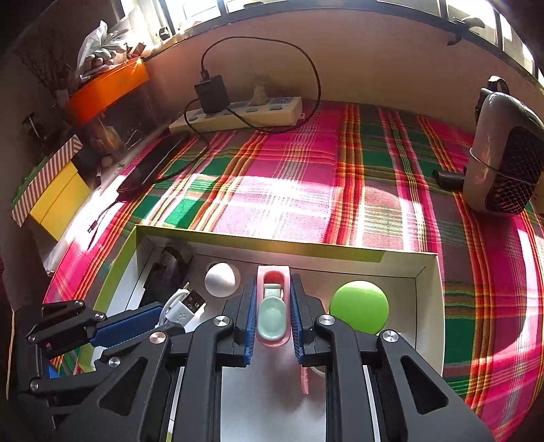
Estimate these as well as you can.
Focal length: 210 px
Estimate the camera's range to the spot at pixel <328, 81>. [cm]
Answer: Maybe 31.3 cm.
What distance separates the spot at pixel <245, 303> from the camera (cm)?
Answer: It's 9.2 cm away.
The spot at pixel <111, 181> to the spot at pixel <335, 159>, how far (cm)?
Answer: That's roughly 42.1 cm.
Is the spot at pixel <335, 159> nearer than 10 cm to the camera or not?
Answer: no
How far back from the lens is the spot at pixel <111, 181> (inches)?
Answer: Estimated at 13.2 in.
